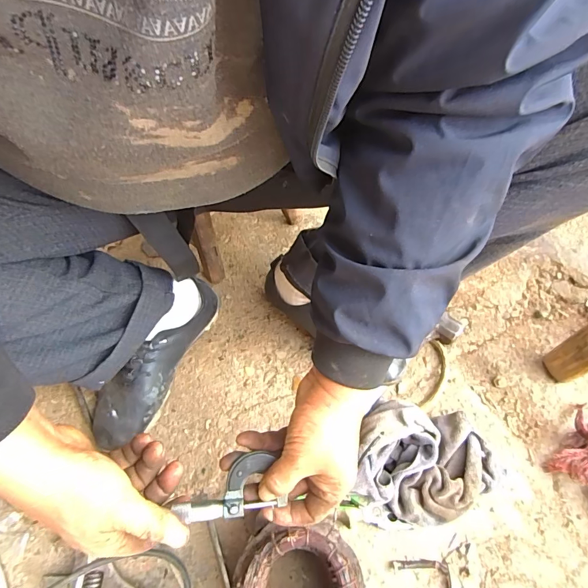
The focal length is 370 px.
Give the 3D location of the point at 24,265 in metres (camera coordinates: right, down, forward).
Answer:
(-0.246, -0.024, 0.348)

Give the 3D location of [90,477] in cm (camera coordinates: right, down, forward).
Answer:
(-15.0, 13.6, 26.4)

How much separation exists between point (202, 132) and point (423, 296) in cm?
17.7

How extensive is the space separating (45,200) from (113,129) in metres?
0.192

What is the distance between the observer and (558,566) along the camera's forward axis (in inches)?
16.67

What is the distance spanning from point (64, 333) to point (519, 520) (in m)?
0.603

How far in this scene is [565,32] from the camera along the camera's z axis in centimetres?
19.6

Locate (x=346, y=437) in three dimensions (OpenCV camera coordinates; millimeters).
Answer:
(46, 125, 309)

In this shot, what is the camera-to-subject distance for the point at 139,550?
300 millimetres

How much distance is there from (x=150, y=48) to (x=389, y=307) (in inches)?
7.60

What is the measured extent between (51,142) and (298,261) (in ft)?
1.056

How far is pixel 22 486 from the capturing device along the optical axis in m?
0.242

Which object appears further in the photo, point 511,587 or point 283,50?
point 511,587

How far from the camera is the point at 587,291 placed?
0.665 m

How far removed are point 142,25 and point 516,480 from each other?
60.6cm

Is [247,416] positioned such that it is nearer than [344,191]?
No

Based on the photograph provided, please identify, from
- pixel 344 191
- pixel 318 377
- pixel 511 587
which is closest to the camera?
pixel 344 191

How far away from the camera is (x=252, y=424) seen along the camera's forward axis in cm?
51.6

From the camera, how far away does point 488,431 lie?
51.6 centimetres

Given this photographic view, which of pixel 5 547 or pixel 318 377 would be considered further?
pixel 5 547

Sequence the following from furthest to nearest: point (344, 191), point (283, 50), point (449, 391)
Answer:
point (449, 391) > point (344, 191) > point (283, 50)

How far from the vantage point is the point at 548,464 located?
0.488 meters

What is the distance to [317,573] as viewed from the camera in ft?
1.355
